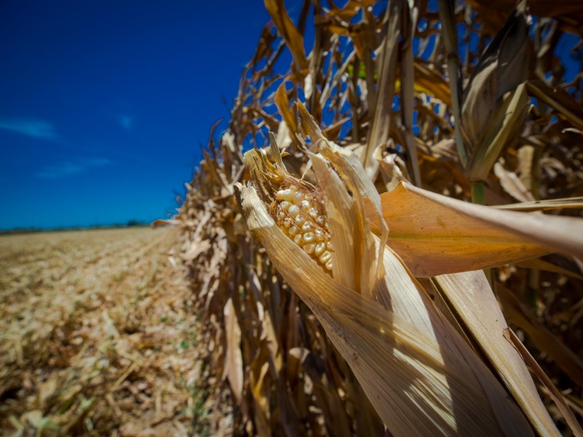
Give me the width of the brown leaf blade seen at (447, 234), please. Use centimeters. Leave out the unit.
6.0
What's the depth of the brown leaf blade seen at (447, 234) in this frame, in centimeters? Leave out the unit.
24.1
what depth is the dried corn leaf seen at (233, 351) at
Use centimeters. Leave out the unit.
74.8
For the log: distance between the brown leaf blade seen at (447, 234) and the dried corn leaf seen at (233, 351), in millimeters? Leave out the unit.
644
